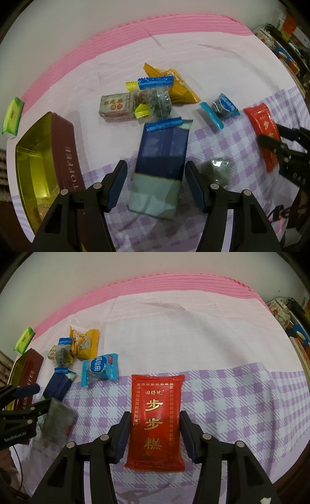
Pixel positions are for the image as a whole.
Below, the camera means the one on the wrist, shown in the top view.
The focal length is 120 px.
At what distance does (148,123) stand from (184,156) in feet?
0.178

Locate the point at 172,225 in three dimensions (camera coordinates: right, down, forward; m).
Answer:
(0.021, 0.117, 0.114)

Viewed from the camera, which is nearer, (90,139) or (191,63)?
(90,139)

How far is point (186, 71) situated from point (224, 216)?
0.202 meters

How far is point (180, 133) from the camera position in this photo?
13.0cm

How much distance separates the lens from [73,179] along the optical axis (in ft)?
0.395

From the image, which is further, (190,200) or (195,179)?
(190,200)

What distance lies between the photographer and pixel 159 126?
132 mm

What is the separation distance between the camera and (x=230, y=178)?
0.412ft

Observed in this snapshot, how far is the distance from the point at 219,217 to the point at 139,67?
22.8 cm

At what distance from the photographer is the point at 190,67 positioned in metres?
0.184

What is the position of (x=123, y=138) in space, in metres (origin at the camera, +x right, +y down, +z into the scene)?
(-0.042, 0.009, 0.154)

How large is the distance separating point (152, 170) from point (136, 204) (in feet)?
0.148

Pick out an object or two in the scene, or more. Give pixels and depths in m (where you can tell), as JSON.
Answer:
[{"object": "green packet", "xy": [12, 118]}, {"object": "open brown toffee tin", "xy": [64, 151], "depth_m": 0.126}, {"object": "light blue candy", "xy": [221, 110], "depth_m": 0.130}, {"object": "brown box", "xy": [114, 107], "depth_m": 0.143}, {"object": "dark clear-wrapped snack", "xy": [215, 168]}, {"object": "orange packet", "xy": [179, 87], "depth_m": 0.132}]

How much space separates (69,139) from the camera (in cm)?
14.6

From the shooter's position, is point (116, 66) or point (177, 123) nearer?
point (177, 123)

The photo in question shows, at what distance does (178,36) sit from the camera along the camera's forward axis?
0.222 m

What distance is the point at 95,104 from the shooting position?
0.576 feet
